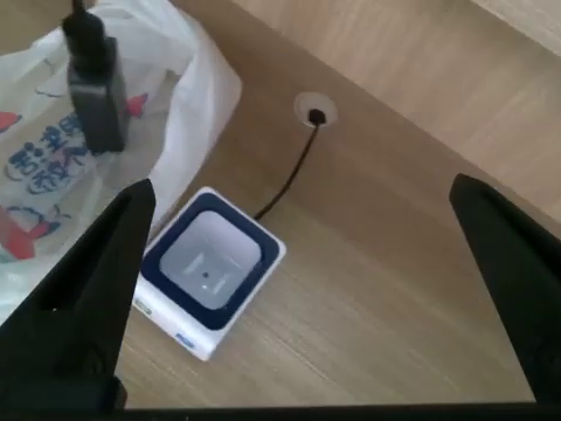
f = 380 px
> How much farther than point (98,49) is point (320,50) from the camera? I need it in centimeters. Digits only.
21.4
> How far away does point (452,61) sit from the point where this was shot? I need it in centimeters. Digits only.
42.5
> is point (410,282) closer than 20 centimetres to the camera
Write 1 for yes and 0 for no.
0
> If you stretched a string from point (361,90) straight to point (410,282), how long would it be? I need it in centimeters. Digits only.
26.4
> Find the real distance, not the image one, between point (98,49) and point (320,50). I need it in centimeters. Digits only.
30.5
> what is distance of point (466,80) to the camera
I need it in centimeters. Digits only.
43.2
